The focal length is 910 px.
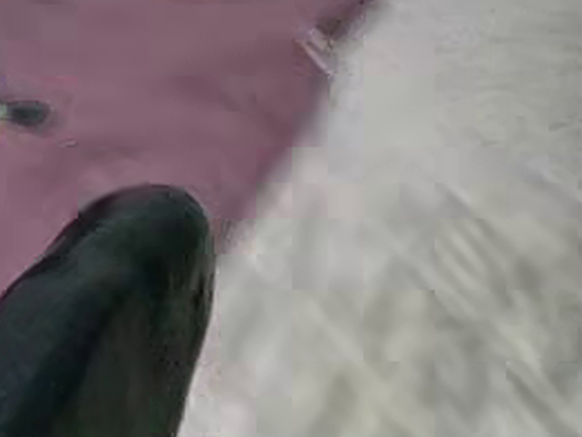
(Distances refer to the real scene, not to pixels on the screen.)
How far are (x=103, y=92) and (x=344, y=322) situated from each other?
1.108 ft

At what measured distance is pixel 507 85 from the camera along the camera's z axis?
93.4 centimetres

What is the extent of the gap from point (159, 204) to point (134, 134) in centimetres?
69.3

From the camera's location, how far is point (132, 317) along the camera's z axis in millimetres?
81

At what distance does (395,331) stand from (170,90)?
0.34 meters

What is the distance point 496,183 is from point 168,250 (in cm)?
71.7

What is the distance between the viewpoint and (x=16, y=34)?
929mm

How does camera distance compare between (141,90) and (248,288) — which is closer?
(248,288)

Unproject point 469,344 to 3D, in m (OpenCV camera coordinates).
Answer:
(0.122, 0.087, 0.618)

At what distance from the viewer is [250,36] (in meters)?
0.93

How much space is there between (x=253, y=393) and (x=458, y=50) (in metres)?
0.55

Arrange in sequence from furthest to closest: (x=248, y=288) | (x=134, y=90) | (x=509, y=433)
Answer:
(x=134, y=90) → (x=248, y=288) → (x=509, y=433)

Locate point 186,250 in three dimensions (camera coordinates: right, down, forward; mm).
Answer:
(-10, 3, 96)

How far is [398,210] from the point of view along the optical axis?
0.74m

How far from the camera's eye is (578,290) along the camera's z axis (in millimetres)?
668

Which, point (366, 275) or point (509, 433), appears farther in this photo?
point (366, 275)

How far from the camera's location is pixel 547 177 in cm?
79.2

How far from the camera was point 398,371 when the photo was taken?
598 mm

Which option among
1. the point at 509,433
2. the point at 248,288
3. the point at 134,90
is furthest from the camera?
the point at 134,90

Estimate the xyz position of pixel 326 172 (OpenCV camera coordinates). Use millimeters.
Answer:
(31, -39, 785)

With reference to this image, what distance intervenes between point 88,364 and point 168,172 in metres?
0.67

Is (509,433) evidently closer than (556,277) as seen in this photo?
Yes

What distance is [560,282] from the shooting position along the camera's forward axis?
0.68 m
